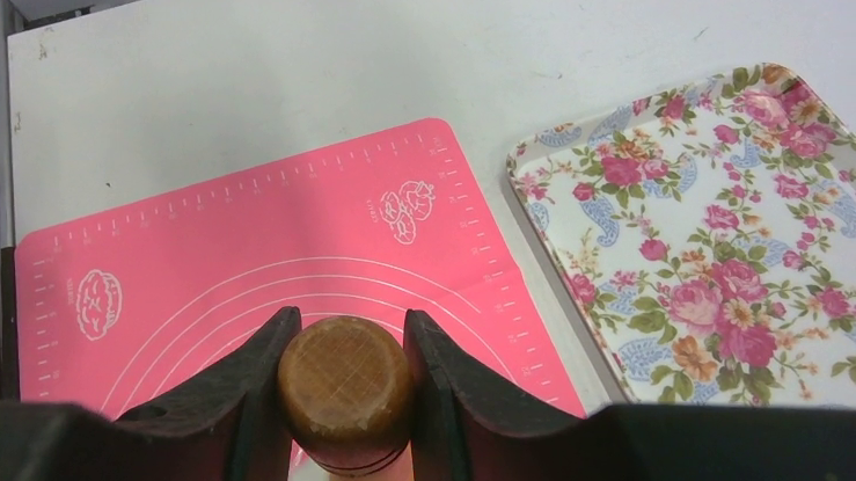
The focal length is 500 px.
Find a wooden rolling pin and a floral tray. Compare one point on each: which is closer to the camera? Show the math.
Wooden rolling pin: pixel (345, 378), depth ≈ 9.6 cm
Floral tray: pixel (687, 192), depth ≈ 31.7 cm
Comparison: 9.6 < 31.7
Answer: wooden rolling pin
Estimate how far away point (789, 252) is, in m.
0.30
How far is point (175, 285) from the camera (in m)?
0.31
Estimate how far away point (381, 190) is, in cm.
33.3
